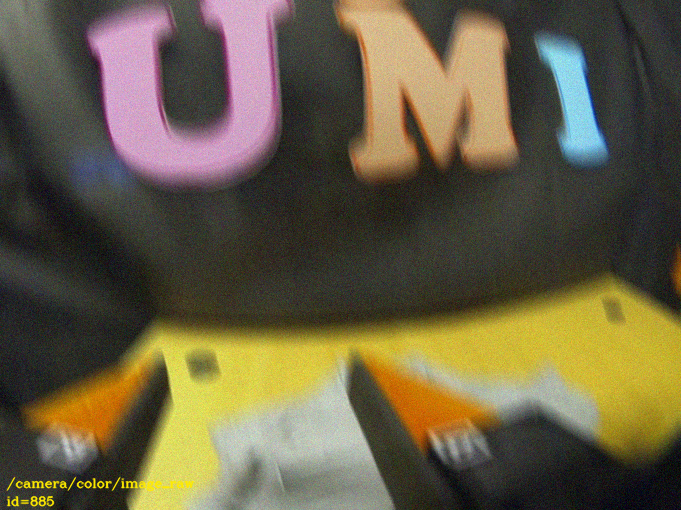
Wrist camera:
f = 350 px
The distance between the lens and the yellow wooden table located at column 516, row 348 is 52 centimeters.
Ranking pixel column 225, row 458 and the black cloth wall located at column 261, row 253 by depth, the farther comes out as the black cloth wall located at column 261, row 253.
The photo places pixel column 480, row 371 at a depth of 48 centimeters.
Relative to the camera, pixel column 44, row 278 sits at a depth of 41 centimeters.
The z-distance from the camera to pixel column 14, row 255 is 38 centimeters.
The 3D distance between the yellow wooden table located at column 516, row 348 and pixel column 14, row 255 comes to 87 centimeters.
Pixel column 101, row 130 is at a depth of 36 centimeters.
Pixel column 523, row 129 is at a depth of 47 centimeters.
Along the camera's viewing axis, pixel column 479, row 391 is 41 centimeters out.
